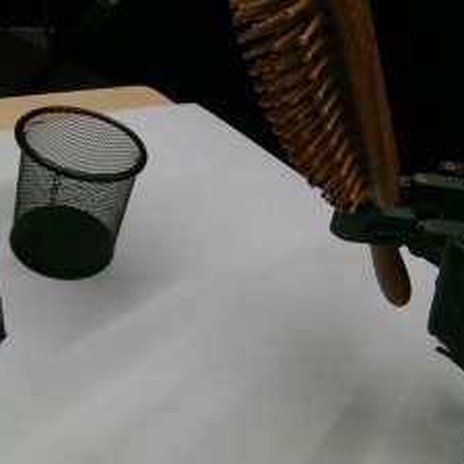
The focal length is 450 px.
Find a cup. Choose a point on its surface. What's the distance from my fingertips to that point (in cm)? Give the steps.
Where the fingertips would meet: at (227, 255), depth ~ 11.2 cm
Cup: at (83, 151), depth ~ 35.2 cm
Forward = object depth - fingertip depth = 35.2 - 11.2 = 24.0 cm
Right of the fingertips ~ -9.2 cm
Down from the fingertips ~ -7.7 cm
Straight-line distance = sqrt(forward**2 + right**2 + down**2) = sqrt(24.0**2 + (-9.2)**2 + (-7.7)**2) = 26.8 cm
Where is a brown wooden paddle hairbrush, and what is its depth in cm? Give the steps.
Position in the image: (308, 38)
Opposite edges: (267, 111), (385, 89)
Size in pixels = sqrt((385 - 267)**2 + (111 - 89)**2) = 120 px
Actual size ~ 4.6 cm
Distance from the camera = focal length * actual size / size in pixels = 450 * 4.6 / 120 = 17.2 cm
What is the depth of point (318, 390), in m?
0.340
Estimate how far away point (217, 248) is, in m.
0.430
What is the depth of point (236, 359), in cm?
33.6
